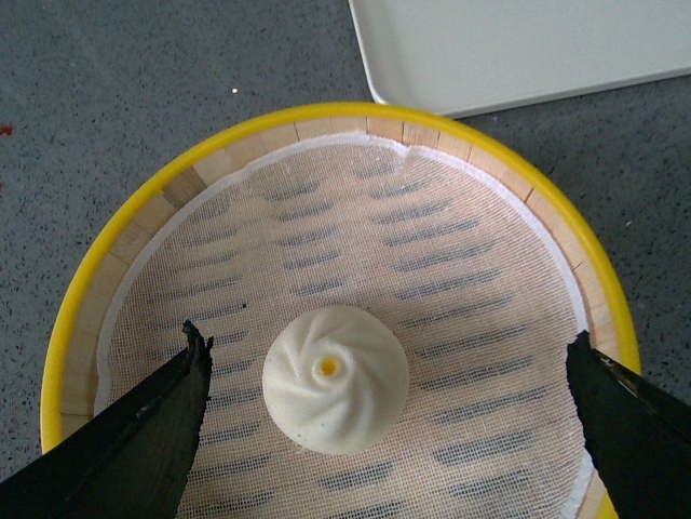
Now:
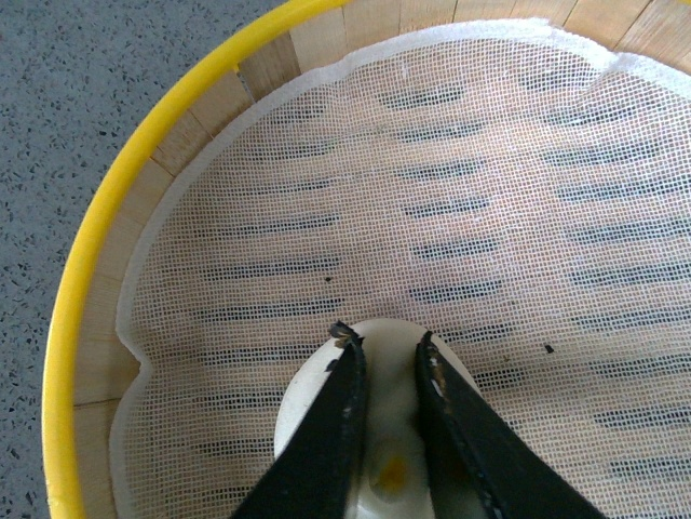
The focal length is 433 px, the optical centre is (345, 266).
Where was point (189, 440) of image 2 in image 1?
hidden
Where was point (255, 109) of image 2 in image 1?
[179, 214]
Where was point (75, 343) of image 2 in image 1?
[61, 374]
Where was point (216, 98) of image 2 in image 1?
[150, 210]
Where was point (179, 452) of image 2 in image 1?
hidden
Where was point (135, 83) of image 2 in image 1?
[102, 205]
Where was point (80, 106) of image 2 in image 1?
[62, 226]
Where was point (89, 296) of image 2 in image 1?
[70, 344]
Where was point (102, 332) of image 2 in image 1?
[79, 368]
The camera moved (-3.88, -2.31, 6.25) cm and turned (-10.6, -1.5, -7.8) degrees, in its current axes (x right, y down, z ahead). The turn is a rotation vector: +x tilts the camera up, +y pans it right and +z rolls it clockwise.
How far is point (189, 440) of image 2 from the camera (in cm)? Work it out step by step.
In image 1: hidden, so can't triangulate
Estimated depth ≈ 12.5 cm
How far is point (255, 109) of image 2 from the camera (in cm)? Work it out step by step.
In image 1: (179, 214)
Lens distortion: small
With the camera's turn undone = (179, 214) rotated by (10.6, 1.5, 7.8) degrees = (199, 109)
Shift in x = 199 − 255 = -56 px
Pixels from centre = 199 − 345 = -146 px
Depth = (focal length × move right − pixels from centre × move ahead) / shift = (433 × (-3.88) − (-146) × 6.25) / (-56) = (-1680.04 − (-912.5)) / (-56) = -767.54 / (-56) = 13.7 cm
